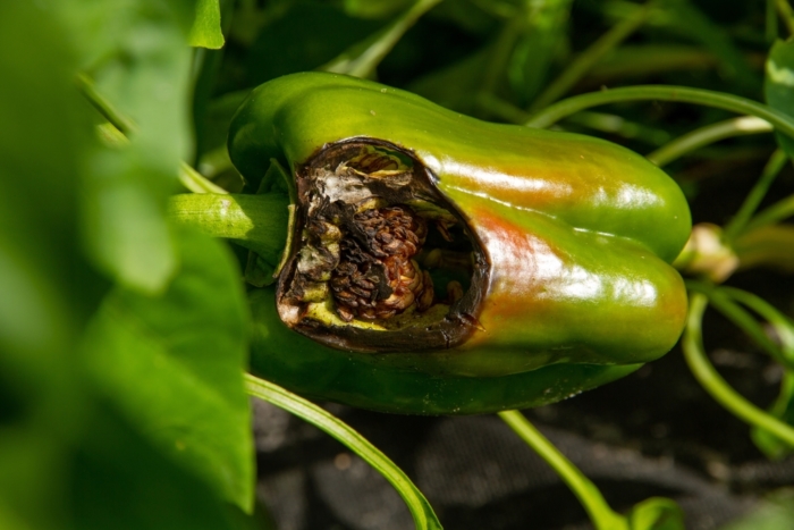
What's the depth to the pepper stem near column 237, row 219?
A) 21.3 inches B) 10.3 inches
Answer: B)
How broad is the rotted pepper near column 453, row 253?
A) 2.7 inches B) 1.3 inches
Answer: A)
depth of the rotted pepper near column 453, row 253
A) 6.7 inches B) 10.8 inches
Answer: B)
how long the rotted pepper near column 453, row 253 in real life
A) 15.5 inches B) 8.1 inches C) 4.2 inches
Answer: C)
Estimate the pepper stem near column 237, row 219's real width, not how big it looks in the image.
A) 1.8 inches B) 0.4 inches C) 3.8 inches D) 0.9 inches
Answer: B)
